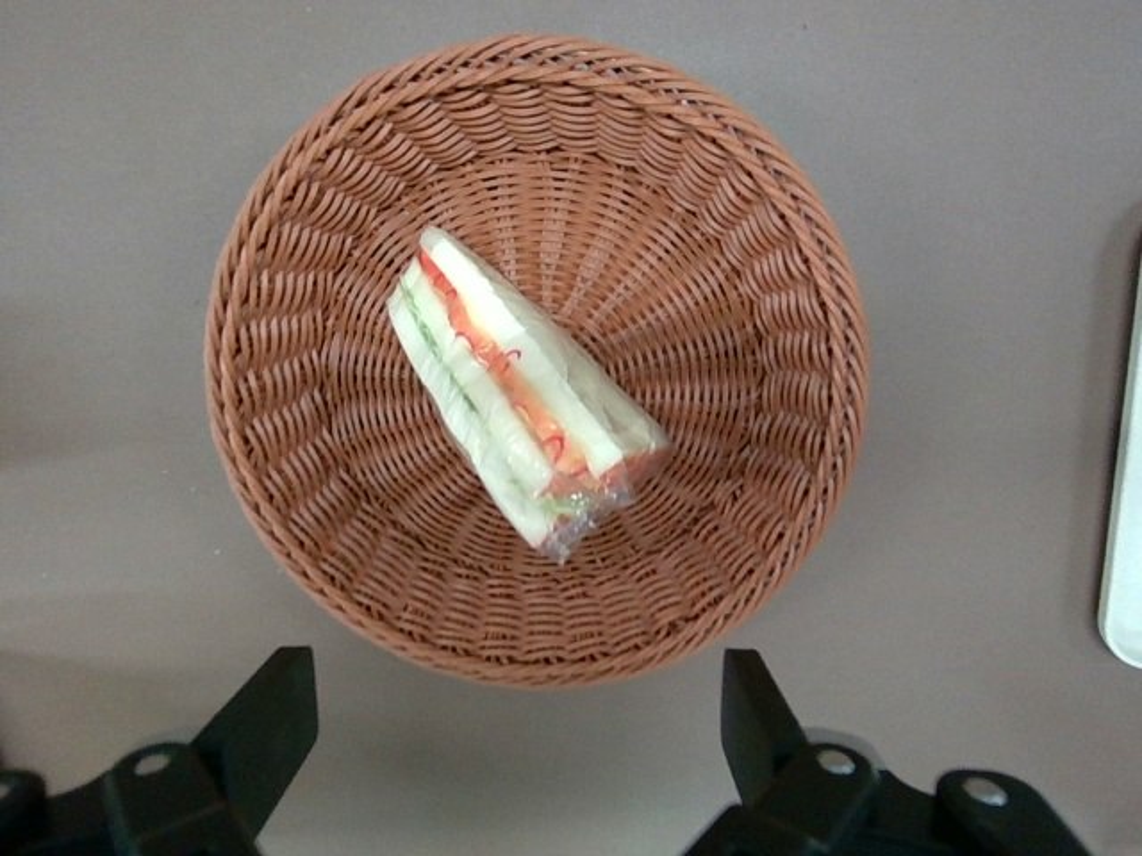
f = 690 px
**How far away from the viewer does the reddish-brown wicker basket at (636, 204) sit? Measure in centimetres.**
I'd estimate 32.1 centimetres.

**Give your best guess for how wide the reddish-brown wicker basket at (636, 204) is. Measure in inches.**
Somewhere near 11.4 inches.

